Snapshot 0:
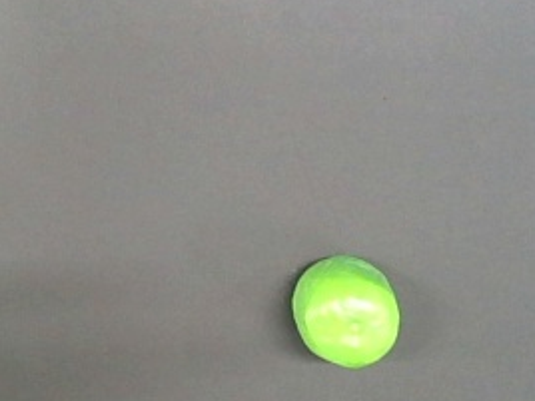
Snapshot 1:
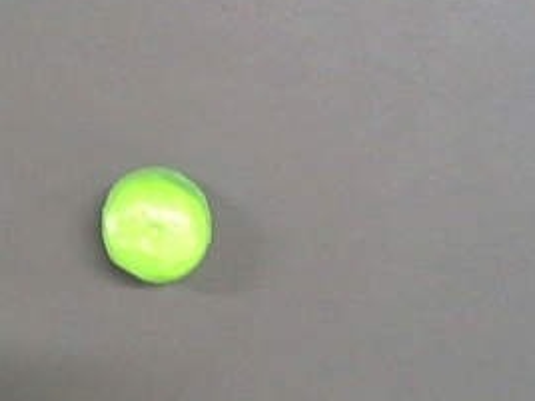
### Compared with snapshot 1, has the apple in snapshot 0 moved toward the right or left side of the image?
Right.

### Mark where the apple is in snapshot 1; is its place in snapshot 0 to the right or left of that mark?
Right.

